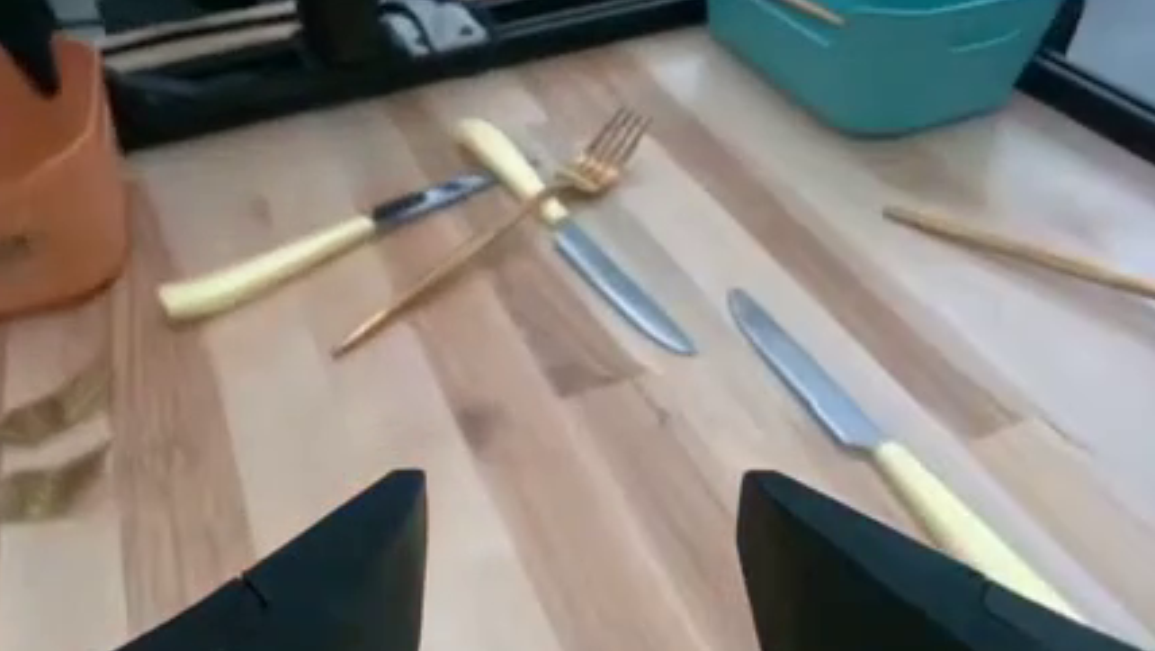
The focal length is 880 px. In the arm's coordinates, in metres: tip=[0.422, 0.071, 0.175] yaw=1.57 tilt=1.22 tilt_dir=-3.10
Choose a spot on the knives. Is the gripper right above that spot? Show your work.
Knives: at (816, 395)
Spot straight below the gripper: below the image
Offset right in the image ≈ 0.097 m
Offset up in the image ≈ 0.192 m
Image right, in the arm's axes = (cos(yaw), sin(yaw)) = (cos(1.57), sin(1.57)) = (0.001, 1.000)
Image up, in the arm's axes = (-sin(yaw), cos(yaw)) = (-1.000, 0.001)
Move = offset right · image right + offset up · image up = 0.097 · (0.001, 1.000) + 0.192 · (-1.000, 0.001) = (-0.192, 0.097) m
Goal = tip + move = (0.422, 0.071) + (-0.192, 0.097) = (0.230, 0.168) m
Distance to move = √((-0.192)² + 0.097²) = 0.215 m
Lined up (within 0.02 m)? 0.215 ≥ 0.02, so no
